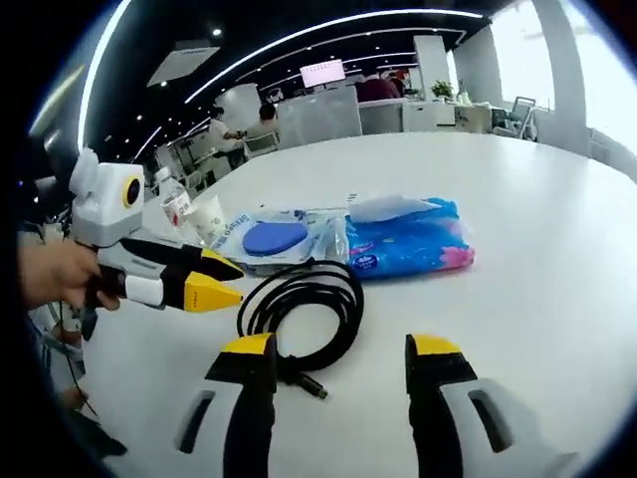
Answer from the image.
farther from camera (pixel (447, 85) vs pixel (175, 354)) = pixel (447, 85)
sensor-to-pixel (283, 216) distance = 35.2 cm
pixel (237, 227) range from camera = 35.0 cm
